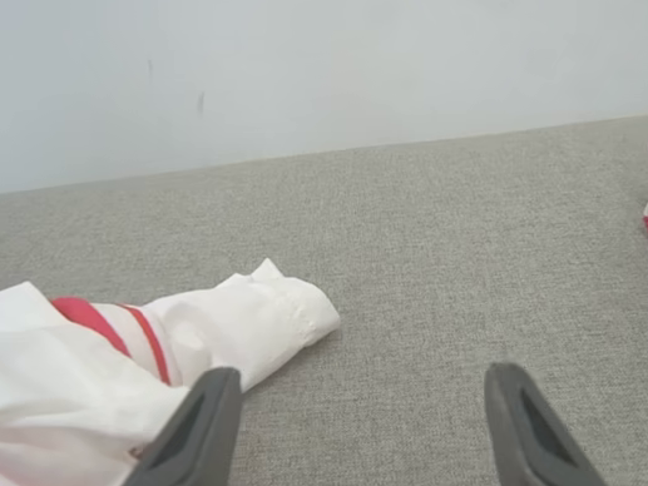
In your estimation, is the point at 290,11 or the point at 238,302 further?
the point at 290,11

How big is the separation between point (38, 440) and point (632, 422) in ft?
0.558

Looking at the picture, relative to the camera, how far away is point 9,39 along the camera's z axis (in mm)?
561

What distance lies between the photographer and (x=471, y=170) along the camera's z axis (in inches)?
14.00

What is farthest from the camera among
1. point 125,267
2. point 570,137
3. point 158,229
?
point 570,137

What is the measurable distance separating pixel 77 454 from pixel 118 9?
1.563 feet

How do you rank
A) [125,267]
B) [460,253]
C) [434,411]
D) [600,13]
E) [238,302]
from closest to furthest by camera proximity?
1. [434,411]
2. [238,302]
3. [460,253]
4. [125,267]
5. [600,13]

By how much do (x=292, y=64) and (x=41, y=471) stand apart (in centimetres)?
46.1

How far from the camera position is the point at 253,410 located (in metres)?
0.207

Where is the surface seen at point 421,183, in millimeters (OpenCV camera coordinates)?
(54, -33, 347)

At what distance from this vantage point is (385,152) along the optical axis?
1.337 ft

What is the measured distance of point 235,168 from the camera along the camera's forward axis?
16.68 inches

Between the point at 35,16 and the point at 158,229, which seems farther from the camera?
the point at 35,16

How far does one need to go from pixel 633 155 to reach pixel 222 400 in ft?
1.062

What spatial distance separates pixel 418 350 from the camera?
0.222m

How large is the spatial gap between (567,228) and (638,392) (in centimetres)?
10.8

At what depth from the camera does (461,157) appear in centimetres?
37.9

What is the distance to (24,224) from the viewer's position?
0.375 metres

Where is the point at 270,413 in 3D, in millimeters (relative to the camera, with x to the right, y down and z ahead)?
(-19, 58, 205)

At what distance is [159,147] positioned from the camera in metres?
0.596

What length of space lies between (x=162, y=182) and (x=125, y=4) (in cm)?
20.2

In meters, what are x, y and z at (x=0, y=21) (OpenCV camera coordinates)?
(-0.261, -0.175, 0.556)

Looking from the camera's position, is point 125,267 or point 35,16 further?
point 35,16
